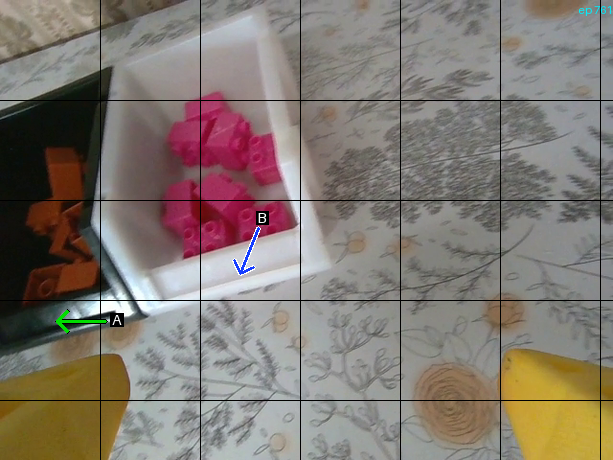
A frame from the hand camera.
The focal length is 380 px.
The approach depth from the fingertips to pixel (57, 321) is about 12.2 cm.
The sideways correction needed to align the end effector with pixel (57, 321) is 16.2 cm to the left.
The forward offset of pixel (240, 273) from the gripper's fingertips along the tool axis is 11.5 cm.
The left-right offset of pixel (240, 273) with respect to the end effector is 4.0 cm to the left.
